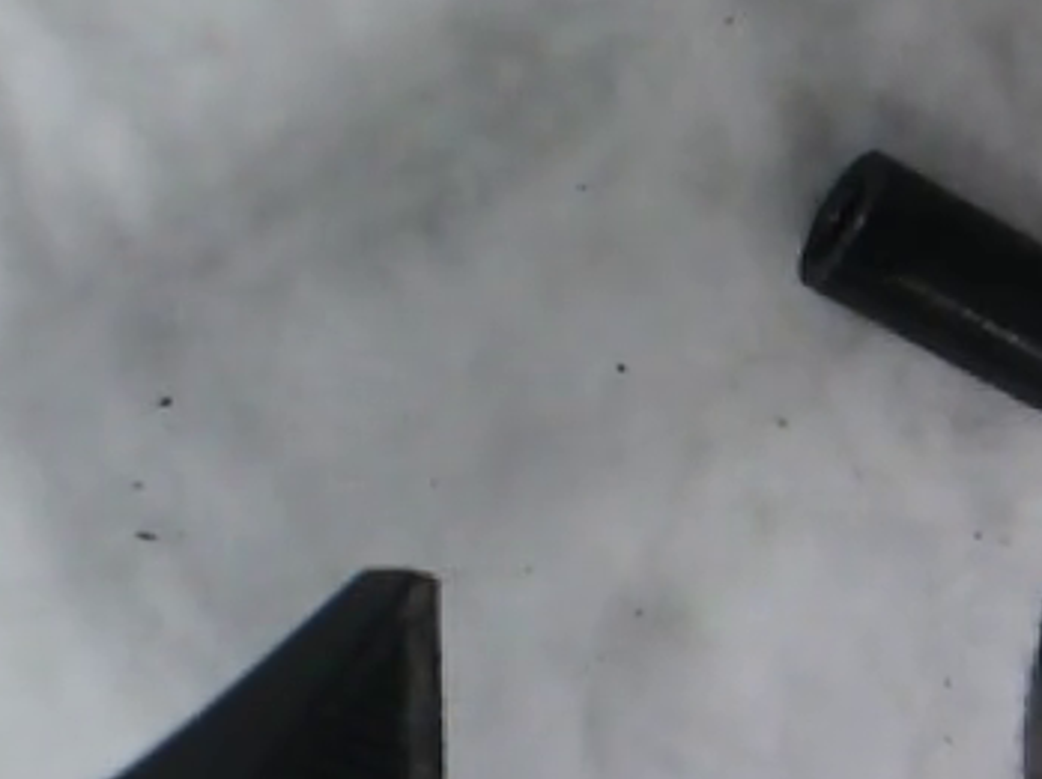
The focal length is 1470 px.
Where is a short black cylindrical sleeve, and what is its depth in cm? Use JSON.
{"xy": [956, 279], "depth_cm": 16.1}
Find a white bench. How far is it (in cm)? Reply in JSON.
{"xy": [219, 174], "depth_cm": 16.3}
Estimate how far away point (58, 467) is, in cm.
16.9
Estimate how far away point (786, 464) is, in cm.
18.0
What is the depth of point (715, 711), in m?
0.187
